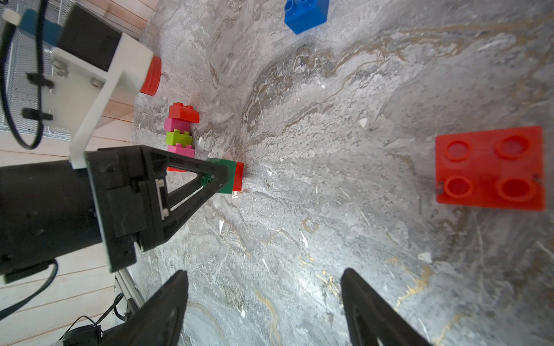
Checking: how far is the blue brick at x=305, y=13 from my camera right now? Somewhere near 162mm.
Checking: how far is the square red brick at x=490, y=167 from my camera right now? Somewhere near 84mm.
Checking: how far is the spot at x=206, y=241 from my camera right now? Somewhere near 281mm.
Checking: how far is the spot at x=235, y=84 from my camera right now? Somewhere near 254mm.
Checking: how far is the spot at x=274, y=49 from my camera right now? Somewhere near 208mm.
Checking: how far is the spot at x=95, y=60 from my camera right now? Somewhere near 121mm.
